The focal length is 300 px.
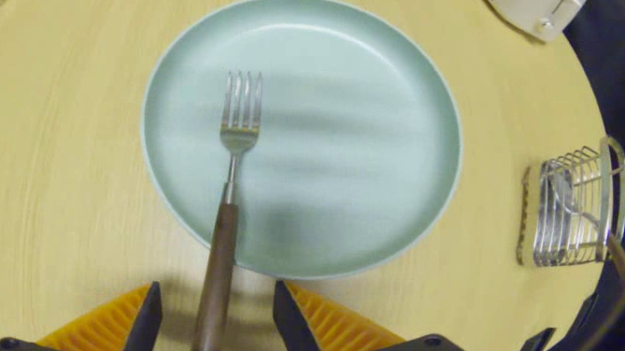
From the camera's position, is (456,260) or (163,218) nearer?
(163,218)

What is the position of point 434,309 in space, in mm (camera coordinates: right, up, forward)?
(99, -110, 186)

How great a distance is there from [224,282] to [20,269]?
6.57 inches

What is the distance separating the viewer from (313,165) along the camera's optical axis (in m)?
0.188

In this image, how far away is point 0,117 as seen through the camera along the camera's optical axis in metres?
0.147

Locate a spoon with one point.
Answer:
(585, 218)

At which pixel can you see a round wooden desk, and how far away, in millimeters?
(14, 125), 150 millimeters

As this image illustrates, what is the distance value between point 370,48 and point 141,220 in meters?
0.218

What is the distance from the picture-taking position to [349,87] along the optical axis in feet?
0.679

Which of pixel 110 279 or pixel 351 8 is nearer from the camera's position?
pixel 110 279

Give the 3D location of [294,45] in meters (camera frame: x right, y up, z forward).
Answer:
(-0.008, 0.110, 0.205)

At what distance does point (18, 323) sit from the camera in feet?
0.376

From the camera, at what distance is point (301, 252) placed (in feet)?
0.554

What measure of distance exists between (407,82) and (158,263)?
22.5 cm

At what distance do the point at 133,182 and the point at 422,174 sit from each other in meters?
0.192

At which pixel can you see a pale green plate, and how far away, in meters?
[360, 125], 0.202 meters

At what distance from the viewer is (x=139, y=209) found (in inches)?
6.41

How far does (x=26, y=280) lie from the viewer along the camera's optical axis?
0.419ft

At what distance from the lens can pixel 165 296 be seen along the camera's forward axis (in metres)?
0.154

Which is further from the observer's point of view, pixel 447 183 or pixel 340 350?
pixel 447 183
